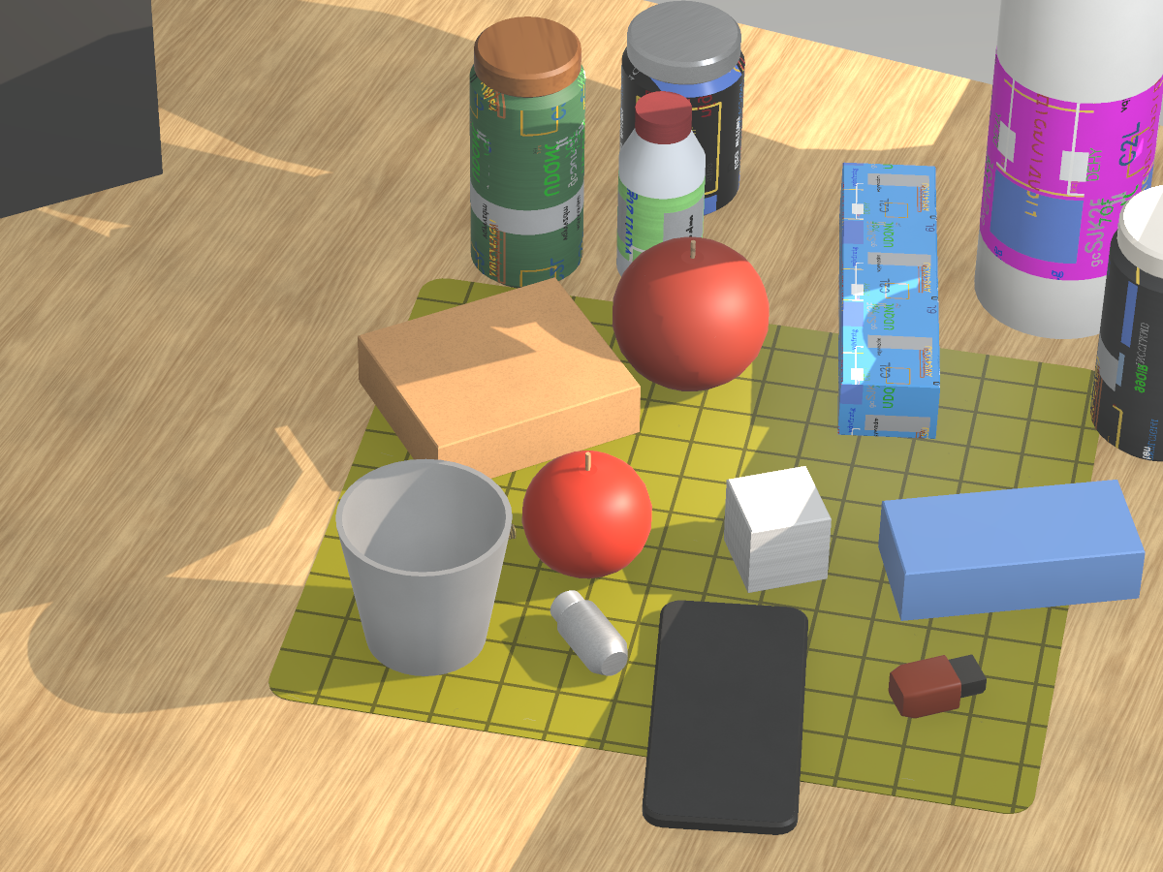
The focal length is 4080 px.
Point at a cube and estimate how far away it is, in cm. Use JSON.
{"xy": [776, 529], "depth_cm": 199.9}
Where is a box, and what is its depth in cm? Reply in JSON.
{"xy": [888, 301], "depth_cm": 214.3}
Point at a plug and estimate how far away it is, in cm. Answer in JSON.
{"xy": [934, 685], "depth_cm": 194.9}
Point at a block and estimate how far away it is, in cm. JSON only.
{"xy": [1010, 549], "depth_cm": 200.2}
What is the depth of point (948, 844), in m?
1.895
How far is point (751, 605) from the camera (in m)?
2.005
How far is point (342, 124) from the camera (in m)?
2.318
